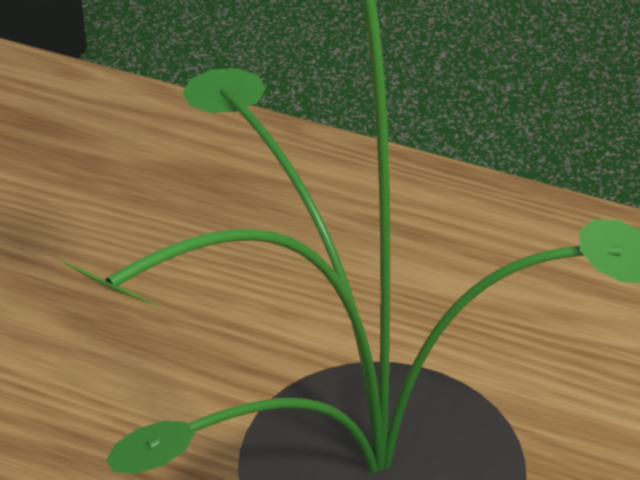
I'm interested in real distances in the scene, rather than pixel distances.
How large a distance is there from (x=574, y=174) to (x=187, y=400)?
1193mm

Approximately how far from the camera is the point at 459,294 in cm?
91.7

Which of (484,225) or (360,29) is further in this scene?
(360,29)

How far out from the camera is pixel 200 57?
2.15 metres

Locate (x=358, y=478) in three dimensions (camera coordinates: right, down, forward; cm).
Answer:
(1.6, 10.2, 66.7)

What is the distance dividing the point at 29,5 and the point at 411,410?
1403mm

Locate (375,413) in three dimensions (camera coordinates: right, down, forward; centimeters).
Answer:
(2.3, 7.1, 64.3)

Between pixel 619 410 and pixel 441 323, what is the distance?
27.0cm

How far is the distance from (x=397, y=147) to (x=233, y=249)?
14.4 centimetres

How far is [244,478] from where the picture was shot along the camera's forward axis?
66.7 cm

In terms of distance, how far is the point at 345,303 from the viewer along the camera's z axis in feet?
1.91

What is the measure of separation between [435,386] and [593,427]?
0.542 ft

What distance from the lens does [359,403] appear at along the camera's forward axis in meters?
0.70

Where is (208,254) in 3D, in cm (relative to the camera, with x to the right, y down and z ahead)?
(-6.7, 0.9, 94.2)

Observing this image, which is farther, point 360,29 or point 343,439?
point 360,29

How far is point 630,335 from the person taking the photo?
89.2cm

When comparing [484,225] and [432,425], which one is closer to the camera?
[432,425]

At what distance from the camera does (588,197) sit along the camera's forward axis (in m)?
0.98

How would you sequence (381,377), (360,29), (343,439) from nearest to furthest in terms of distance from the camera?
1. (381,377)
2. (343,439)
3. (360,29)

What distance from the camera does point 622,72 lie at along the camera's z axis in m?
2.13

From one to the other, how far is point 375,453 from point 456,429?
4.5 centimetres

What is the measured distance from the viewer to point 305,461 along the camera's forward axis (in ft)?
2.21

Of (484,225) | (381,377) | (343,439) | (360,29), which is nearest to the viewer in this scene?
(381,377)
